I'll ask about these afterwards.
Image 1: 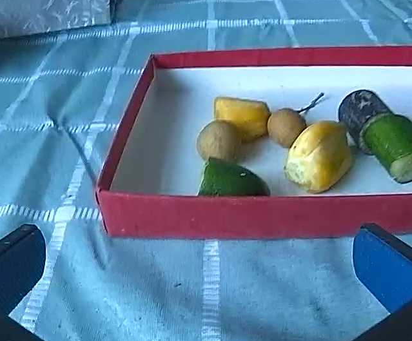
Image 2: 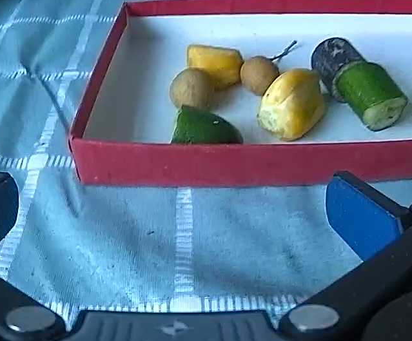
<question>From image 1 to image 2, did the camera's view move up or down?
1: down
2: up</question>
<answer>1: down</answer>
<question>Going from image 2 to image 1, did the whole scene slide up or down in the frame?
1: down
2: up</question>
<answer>1: down</answer>
